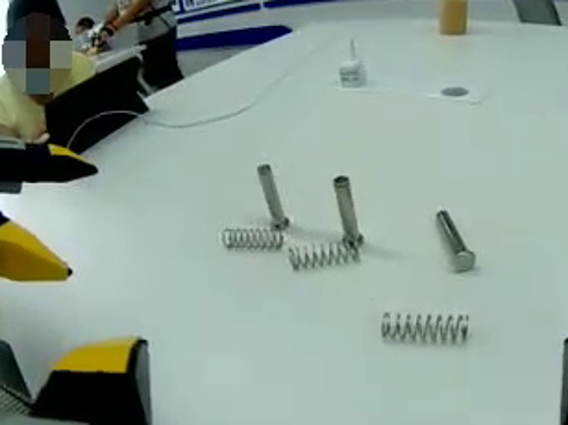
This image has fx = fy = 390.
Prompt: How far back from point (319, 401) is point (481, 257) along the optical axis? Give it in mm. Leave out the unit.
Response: 50

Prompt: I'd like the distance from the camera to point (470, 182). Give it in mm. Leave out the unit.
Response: 323

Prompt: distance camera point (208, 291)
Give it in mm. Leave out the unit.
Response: 295

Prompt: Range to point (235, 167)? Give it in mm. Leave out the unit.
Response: 457

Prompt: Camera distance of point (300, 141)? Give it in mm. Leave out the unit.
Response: 475

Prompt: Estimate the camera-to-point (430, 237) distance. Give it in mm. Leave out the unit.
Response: 281

